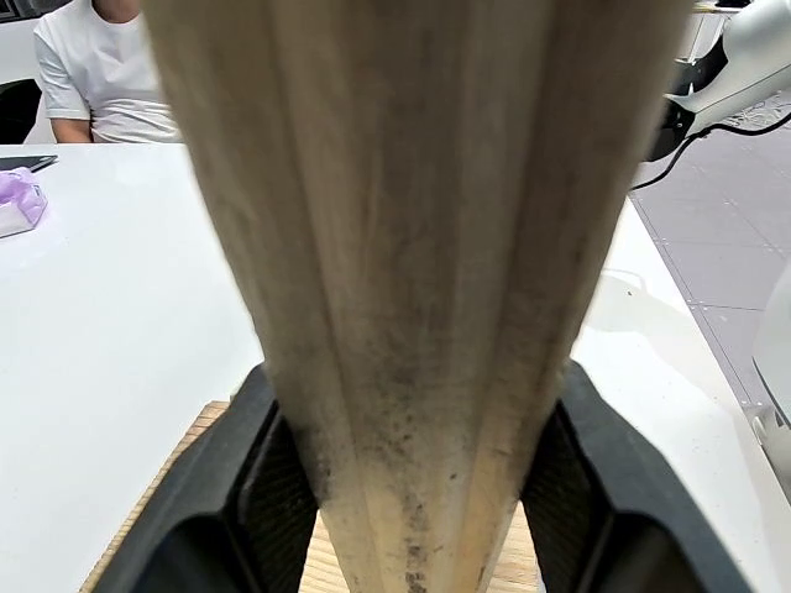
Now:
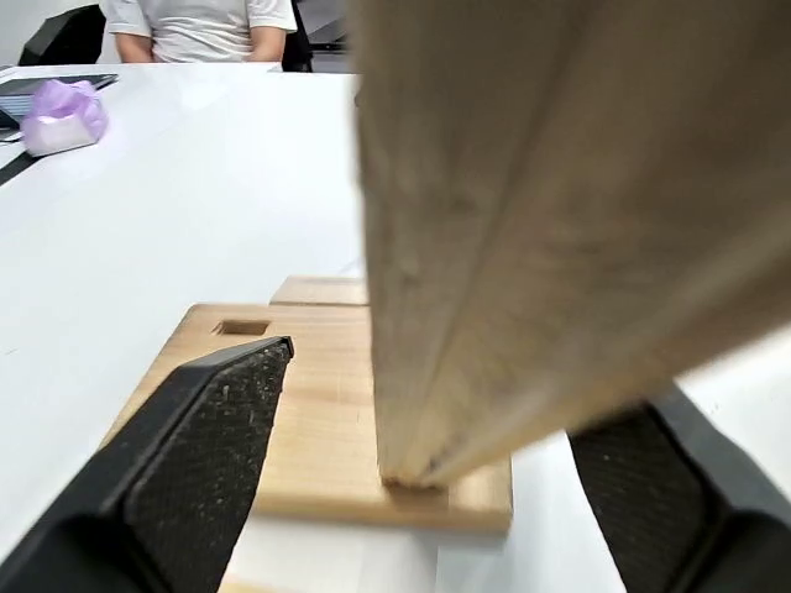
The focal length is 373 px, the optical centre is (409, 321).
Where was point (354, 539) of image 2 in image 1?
out of view
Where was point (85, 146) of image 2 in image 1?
[21, 232]
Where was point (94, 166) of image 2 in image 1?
[31, 254]
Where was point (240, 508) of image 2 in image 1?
on the gripper
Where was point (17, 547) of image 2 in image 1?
on the gripper
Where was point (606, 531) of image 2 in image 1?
on the gripper
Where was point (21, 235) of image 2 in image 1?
out of view
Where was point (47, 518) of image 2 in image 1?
on the gripper
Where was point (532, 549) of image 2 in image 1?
out of view
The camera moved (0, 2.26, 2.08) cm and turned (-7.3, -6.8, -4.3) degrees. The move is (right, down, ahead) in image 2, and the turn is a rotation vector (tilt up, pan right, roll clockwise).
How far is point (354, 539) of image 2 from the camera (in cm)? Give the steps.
Match in image 1: out of view, so can't triangulate
Depth by eye ≈ 19.3 cm
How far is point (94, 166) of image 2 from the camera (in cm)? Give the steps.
Match in image 1: (31, 254)
Lens distortion: small
With the camera's turn undone = (31, 254) rotated by (7.3, 6.8, 4.3) degrees = (108, 188)
Disparity in y = 188 - 166 = 22 px
Pixels from centre = 188 - 321 = -133 px
Depth = (focal length × move down - pixels from centre × move ahead) / disparity = (373 × 2.26 - (-133) × 2.08) / 22 = (842.98 - (-276.64)) / 22 = 1119.62 / 22 = 50.9 cm
